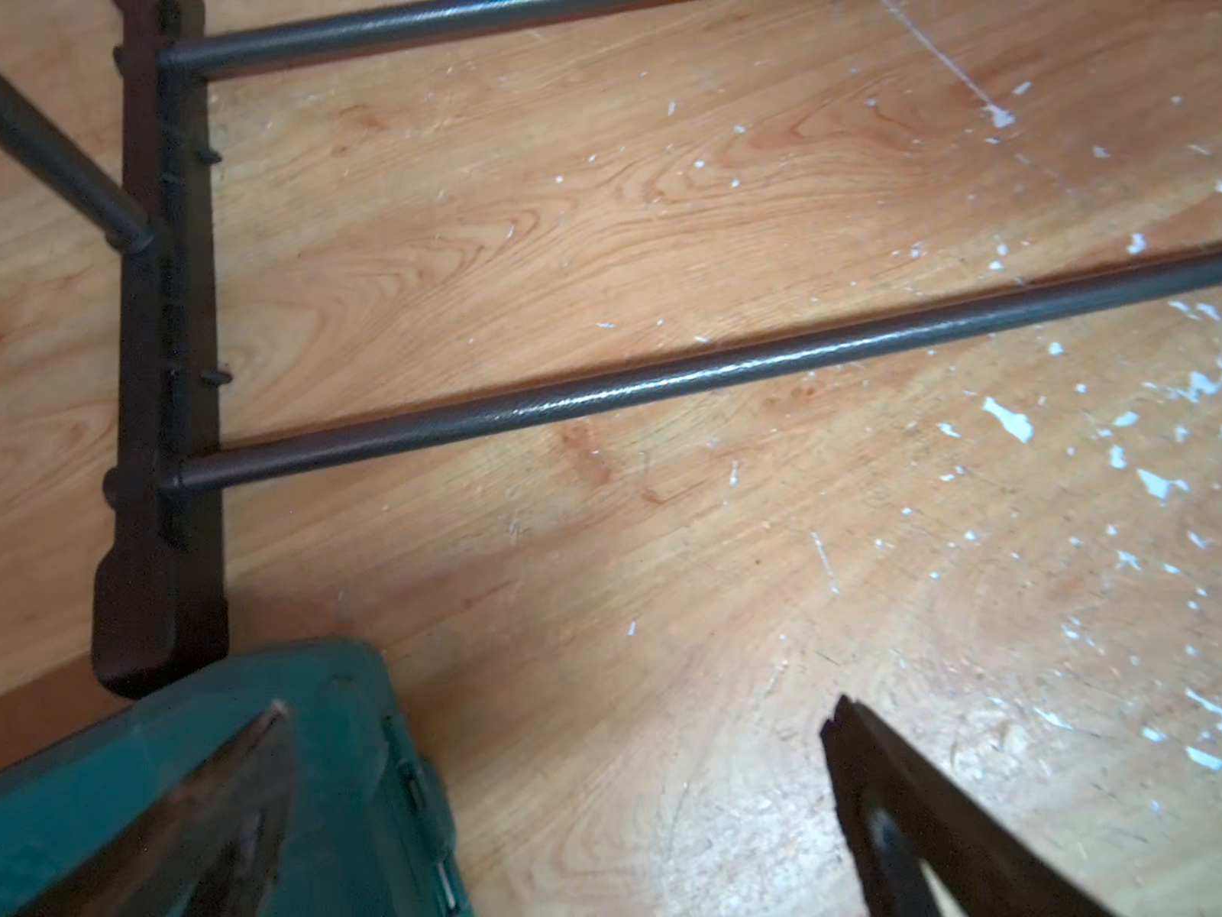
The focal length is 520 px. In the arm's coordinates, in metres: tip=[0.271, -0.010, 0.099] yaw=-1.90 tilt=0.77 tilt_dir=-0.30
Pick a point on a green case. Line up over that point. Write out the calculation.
Green case: at (120, 792)
Where the gripper would land: (550, 678)
Gap right in the image ≈ -0.103 m
Gap up in the image ≈ -0.018 m
Image right, in the arm's axes = (cos(yaw), sin(yaw)) = (cos(-1.90), sin(-1.90)) = (-0.323, -0.946)
Image up, in the arm's axes = (-sin(yaw), cos(yaw)) = (0.946, -0.323)
Move = gap right * image right + gap up * image up = -0.103 * (-0.323, -0.946) + (-0.018) * (0.946, -0.323) = (0.016, 0.103) m
Goal = tip + move = (0.271, -0.010) + (0.016, 0.103) = (0.287, 0.093) m
Length of the move = sqrt(0.016^2 + 0.103^2) = 0.104 m
Lined up before the move (within 0.02 m)? 0.104 >= 0.02, so no
